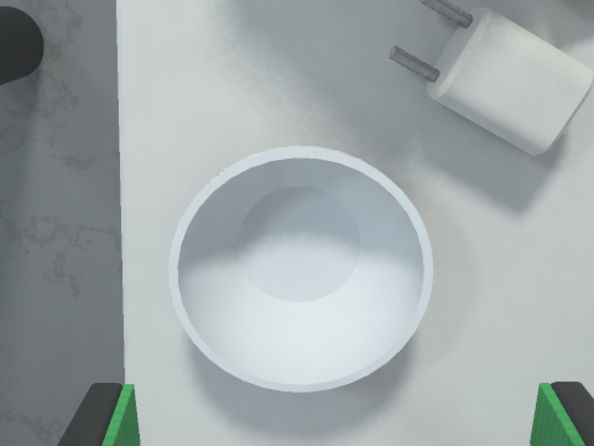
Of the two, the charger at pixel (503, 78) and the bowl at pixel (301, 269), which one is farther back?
Between the charger at pixel (503, 78) and the bowl at pixel (301, 269), the more distant from the lens is the bowl.
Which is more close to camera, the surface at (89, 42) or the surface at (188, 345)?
Between the surface at (89, 42) and the surface at (188, 345), the one that comes first in depth is the surface at (188, 345).
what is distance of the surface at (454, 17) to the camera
The surface at (454, 17) lies at roughly 21 cm from the camera.
